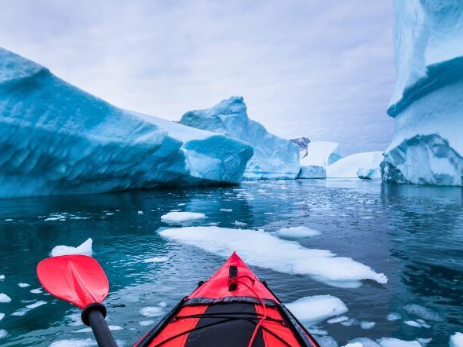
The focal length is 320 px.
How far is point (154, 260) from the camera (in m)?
4.348
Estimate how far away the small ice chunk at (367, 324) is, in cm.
246.1
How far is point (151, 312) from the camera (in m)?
2.771
